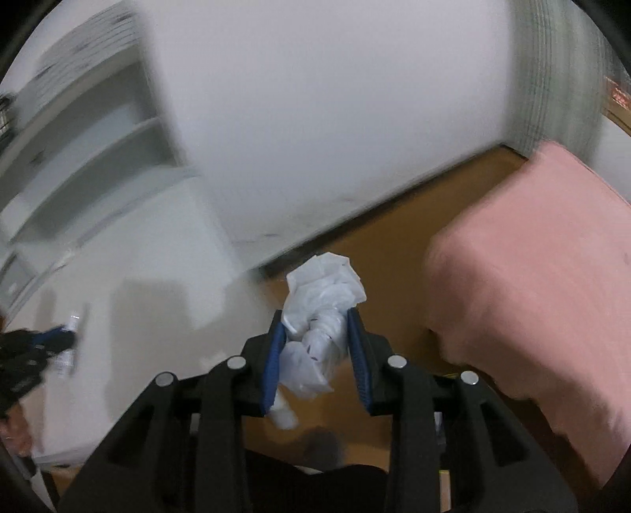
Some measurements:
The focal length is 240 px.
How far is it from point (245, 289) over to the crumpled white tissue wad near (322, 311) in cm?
Looks like 10.2 cm.
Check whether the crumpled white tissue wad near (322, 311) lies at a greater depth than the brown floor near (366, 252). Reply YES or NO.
NO
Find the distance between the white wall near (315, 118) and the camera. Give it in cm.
71.2 cm.
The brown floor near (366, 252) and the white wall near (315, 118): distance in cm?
They're about 63.0 cm apart.
